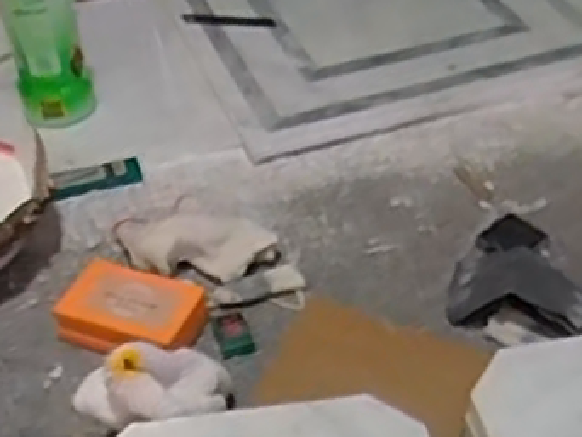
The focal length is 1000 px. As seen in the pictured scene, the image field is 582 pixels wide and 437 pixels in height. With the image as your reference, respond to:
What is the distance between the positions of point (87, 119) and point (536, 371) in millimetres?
519

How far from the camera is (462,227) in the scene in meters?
0.808

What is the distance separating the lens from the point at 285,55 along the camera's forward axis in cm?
99.7

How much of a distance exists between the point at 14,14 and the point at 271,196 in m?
0.267

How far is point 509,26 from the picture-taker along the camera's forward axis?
1.027 metres

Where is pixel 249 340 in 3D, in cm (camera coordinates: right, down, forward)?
(-3.0, 8.7, 70.6)

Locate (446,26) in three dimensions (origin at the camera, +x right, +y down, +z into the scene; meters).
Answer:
(0.160, -0.198, 1.035)

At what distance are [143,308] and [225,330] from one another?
61mm

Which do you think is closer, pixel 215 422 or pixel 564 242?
pixel 215 422

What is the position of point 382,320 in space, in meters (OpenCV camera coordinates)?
(0.066, 0.074, 0.726)

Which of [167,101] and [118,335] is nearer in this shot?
[118,335]

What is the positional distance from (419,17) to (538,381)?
56.4cm

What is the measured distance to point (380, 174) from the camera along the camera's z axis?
0.867m

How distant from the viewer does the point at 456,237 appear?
80.1 centimetres

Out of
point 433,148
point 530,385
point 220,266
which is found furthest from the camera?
point 433,148

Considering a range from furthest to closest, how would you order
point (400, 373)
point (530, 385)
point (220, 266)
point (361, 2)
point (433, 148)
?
point (361, 2) > point (433, 148) > point (220, 266) > point (400, 373) > point (530, 385)

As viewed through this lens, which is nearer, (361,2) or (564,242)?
(564,242)

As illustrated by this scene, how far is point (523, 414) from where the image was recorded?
56.5 cm

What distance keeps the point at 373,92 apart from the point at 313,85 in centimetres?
5.7

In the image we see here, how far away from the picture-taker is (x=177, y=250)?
75.7 centimetres

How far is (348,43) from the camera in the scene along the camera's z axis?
3.349 ft

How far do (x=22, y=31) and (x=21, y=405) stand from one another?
347mm

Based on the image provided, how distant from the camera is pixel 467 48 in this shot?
3.273 ft
